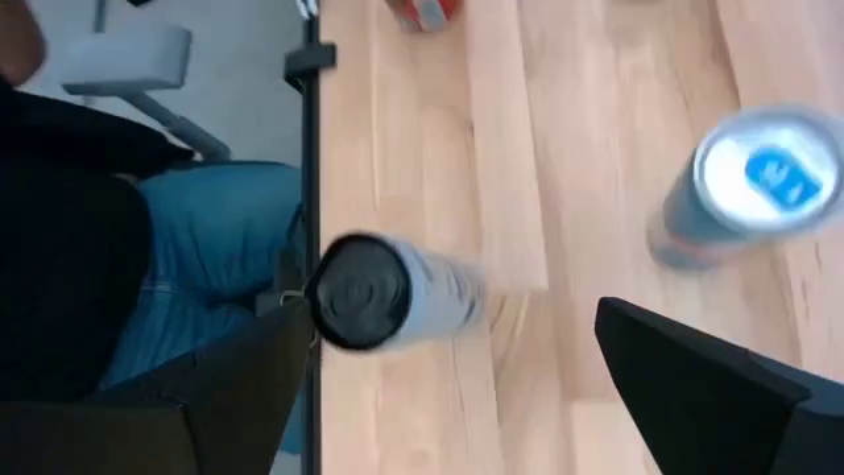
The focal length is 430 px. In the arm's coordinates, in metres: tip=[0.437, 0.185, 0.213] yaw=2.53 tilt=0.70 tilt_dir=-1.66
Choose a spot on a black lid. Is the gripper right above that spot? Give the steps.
Black lid: at (359, 285)
Where the gripper would land: (552, 330)
Offset right in the image ≈ -0.065 m
Offset up in the image ≈ 0.016 m
Image right, in the arm's axes = (cos(yaw), sin(yaw)) = (cos(2.53), sin(2.53)) = (-0.819, 0.574)
Image up, in the arm's axes = (-sin(yaw), cos(yaw)) = (-0.574, -0.819)
Move = offset right × image right + offset up × image up = -0.065 × (-0.819, 0.574) + 0.016 × (-0.574, -0.819) = (0.044, -0.050) m
Target = tip + move = (0.437, 0.185) + (0.044, -0.050) = (0.481, 0.135) m
Length of the move = √(0.044² + (-0.050)²) = 0.067 m
Lined up (within 0.02 m)? 0.067 ≥ 0.02, so no
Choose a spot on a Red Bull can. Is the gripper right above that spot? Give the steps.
Red Bull can: at (420, 20)
Where the gripper would land: (552, 330)
Offset right in the image ≈ -0.093 m
Offset up in the image ≈ 0.270 m
Image right, in the arm's axes = (cos(yaw), sin(yaw)) = (cos(2.53), sin(2.53)) = (-0.819, 0.574)
Image up, in the arm's axes = (-sin(yaw), cos(yaw)) = (-0.574, -0.819)
Move = offset right × image right + offset up × image up = -0.093 × (-0.819, 0.574) + 0.270 × (-0.574, -0.819) = (-0.079, -0.275) m
Target = tip + move = (0.437, 0.185) + (-0.079, -0.275) = (0.358, -0.090) m
Length of the move = √((-0.079)² + (-0.275)²) = 0.286 m
Lined up (within 0.02 m)? 0.286 ≥ 0.02, so no
